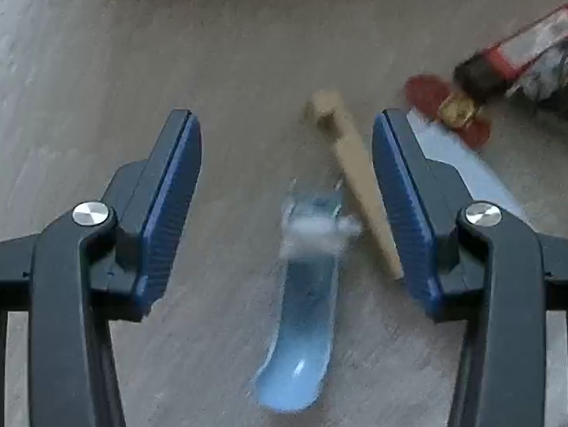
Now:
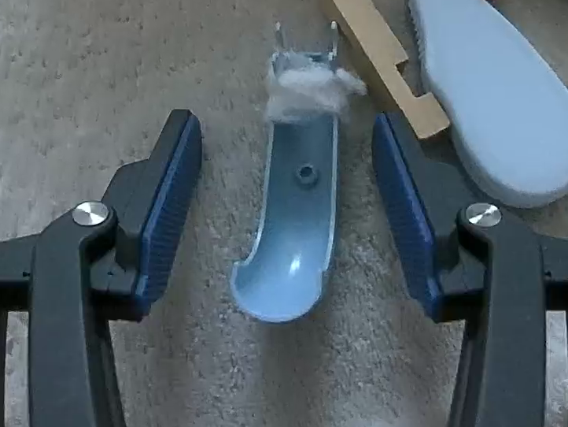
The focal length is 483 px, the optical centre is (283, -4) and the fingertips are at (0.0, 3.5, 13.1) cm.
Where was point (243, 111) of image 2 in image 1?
[261, 248]
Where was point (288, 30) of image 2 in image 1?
[301, 182]
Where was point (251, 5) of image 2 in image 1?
[268, 154]
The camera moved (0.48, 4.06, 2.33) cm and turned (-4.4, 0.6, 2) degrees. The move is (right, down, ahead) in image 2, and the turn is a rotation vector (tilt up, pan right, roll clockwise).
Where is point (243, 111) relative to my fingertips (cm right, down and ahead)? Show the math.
Match in image 1: (261, 248)
Lens distortion: too large to triangulate
Depth ~ 13.1 cm
Right of the camera = (x - centre x) * depth / focal length = (243 - 283) * 13.1 / 483 = -1.1 cm
Down from the camera = (y - centre y) * depth / focal length = (111 - (-4)) * 13.1 / 483 = 3.1 cm
From the fingertips = (right, down, depth) - fingertips = (-1.1, 3.1, 13.1) - (0.0, 3.5, 13.1) = (-1.1, -0.4, 0.0) cm
Is that point where the fingertips would close? yes
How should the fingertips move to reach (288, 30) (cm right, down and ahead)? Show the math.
Match in image 1: (301, 182)
Lens distortion: too large to triangulate
Depth ~ 14.8 cm
Right of the camera = (x - centre x) * depth / focal length = (288 - 283) * 14.8 / 483 = 0.2 cm
Down from the camera = (y - centre y) * depth / focal length = (30 - (-4)) * 14.8 / 483 = 1.0 cm
From the fingertips = (right, down, depth) - fingertips = (0.2, 1.0, 14.8) - (0.0, 3.5, 13.1) = (0.2, -2.5, 1.7) cm
Is that point where the fingertips would close? no
